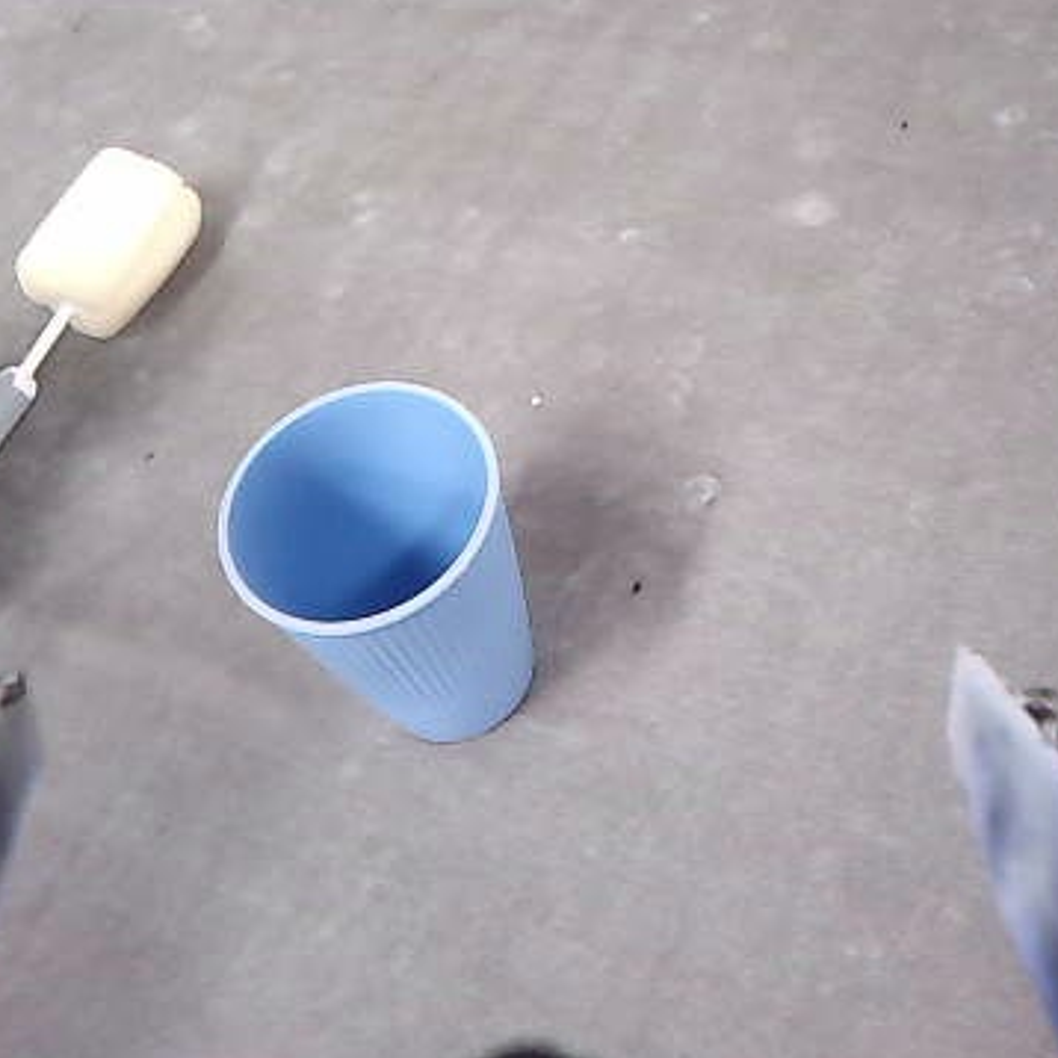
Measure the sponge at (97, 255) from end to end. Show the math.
True span ≈ 7.7 cm
Edges: (55, 309), (168, 169)
Apparent span = √((168 - 55)² + (309 - 169)²) = 180 px
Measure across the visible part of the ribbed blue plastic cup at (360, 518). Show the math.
True span ≈ 11.0 cm
Edges: (334, 390), (403, 726)
Apparent span = √((403 - 334)² + (726 - 390)²) = 343 px
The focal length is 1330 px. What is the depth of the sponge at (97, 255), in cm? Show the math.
Depth = focal length × true span / apparent span = 1330 × 7.7 / 180 = 56.9 cm
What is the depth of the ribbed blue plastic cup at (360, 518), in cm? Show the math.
Depth = focal length × true span / apparent span = 1330 × 11.0 / 343 = 42.7 cm
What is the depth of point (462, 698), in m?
0.41
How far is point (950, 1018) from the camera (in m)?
0.36
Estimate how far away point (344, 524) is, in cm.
42.3
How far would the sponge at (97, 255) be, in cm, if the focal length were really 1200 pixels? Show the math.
Depth = focal length × true span / apparent span = 1200 × 7.7 / 180 = 51.3 cm
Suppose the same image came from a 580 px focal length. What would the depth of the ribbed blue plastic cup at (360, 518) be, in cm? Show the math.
Depth = focal length × true span / apparent span = 580 × 11.0 / 343 = 18.6 cm
